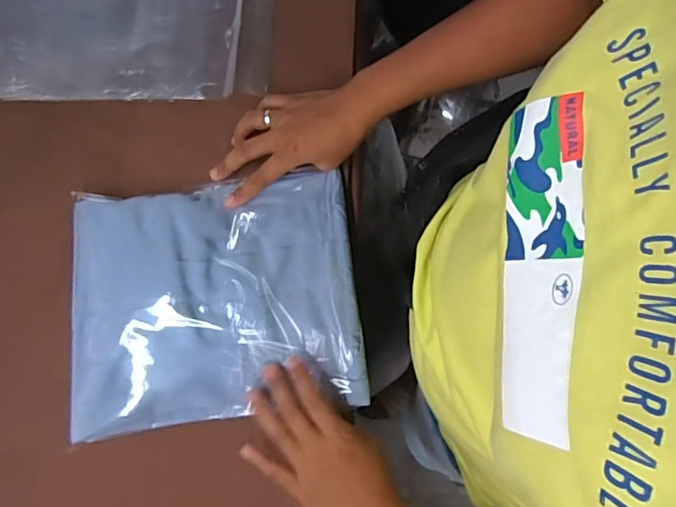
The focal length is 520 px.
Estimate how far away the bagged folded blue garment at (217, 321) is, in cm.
46.7
